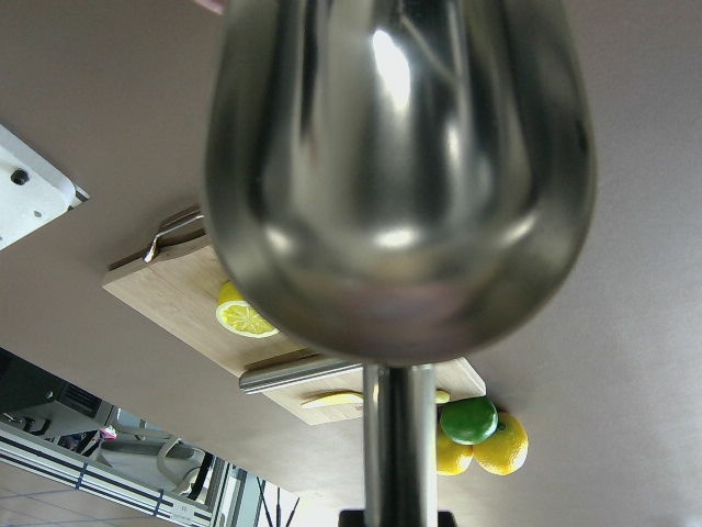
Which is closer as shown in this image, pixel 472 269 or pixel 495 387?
pixel 472 269

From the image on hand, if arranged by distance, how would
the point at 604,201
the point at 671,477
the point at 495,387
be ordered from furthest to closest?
the point at 671,477 → the point at 495,387 → the point at 604,201

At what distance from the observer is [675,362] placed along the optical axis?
49.9 centimetres

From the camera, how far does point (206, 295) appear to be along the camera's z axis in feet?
1.48

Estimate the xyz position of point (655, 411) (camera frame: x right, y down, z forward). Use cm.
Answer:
(34.6, 17.1, 57.8)

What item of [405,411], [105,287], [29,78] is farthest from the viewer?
[105,287]

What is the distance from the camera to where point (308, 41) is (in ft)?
0.25

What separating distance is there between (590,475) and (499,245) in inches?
31.85

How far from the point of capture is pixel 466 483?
82.3cm

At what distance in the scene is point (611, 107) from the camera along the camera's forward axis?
0.978 feet

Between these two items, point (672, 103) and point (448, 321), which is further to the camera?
point (672, 103)

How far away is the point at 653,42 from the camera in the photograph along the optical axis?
0.878 feet

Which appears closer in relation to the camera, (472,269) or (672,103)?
(472,269)

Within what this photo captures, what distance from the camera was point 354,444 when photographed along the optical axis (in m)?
0.74

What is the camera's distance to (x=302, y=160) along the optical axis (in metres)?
0.08

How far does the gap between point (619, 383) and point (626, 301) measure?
15.0 centimetres

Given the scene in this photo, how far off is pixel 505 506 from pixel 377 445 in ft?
3.04

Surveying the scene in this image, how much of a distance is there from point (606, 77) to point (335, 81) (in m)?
0.27

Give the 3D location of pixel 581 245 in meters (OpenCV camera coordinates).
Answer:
(0.049, -0.004, 0.109)

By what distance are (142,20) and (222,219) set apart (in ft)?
0.81

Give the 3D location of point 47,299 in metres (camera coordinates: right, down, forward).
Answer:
(-0.308, 0.038, 0.512)

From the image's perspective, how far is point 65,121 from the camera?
342 millimetres

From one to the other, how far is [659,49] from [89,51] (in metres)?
0.32
